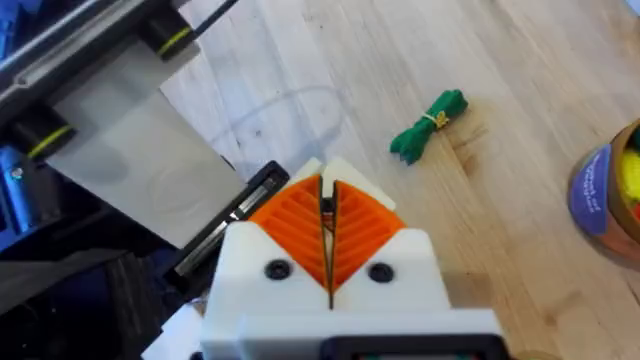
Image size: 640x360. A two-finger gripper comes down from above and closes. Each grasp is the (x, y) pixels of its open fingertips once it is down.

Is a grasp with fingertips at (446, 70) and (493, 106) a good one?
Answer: No

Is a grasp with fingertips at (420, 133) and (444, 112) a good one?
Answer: No

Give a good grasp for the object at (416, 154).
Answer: [[412, 115], [444, 140]]

